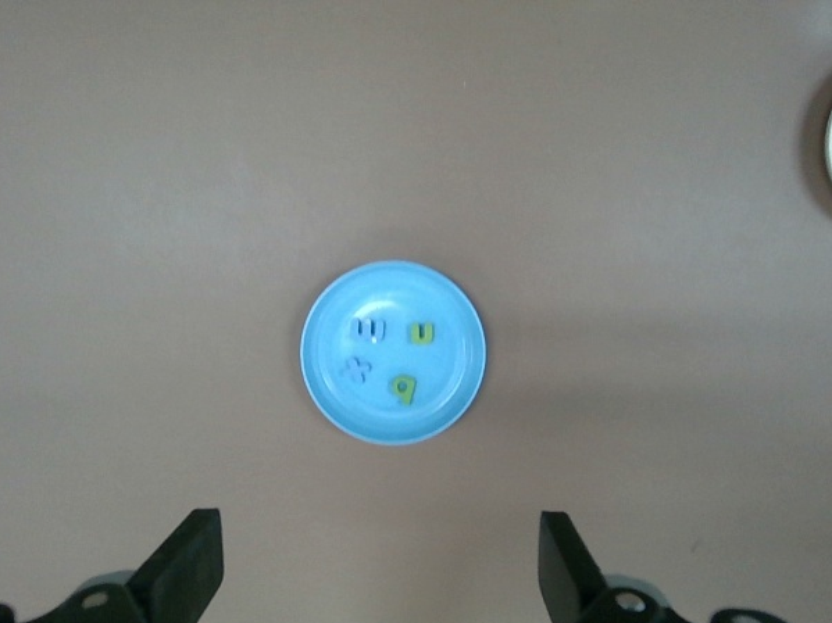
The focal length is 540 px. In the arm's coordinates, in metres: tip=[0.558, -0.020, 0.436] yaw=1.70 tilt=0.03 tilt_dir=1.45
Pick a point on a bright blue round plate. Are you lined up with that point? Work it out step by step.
Bright blue round plate: pixel (392, 336)
Going straight down, the gripper lands at: (393, 357)
Error right in the image: about -0.001 m
Error up in the image: about 0.023 m
Image right, in the arm's axes = (cos(yaw), sin(yaw)) = (cos(1.70), sin(1.70)) = (-0.129, 0.992)
Image up, in the arm's axes = (-sin(yaw), cos(yaw)) = (-0.992, -0.129)
Move = error right * image right + error up * image up = -0.001 * (-0.129, 0.992) + 0.023 * (-0.992, -0.129) = (-0.023, -0.004) m
Target = tip + move = (0.558, -0.020) + (-0.023, -0.004) = (0.535, -0.024) m
Length of the move = sqrt((-0.023)^2 + (-0.004)^2) = 0.023 m
Lined up (within 0.02 m)? 0.023 >= 0.02, so no
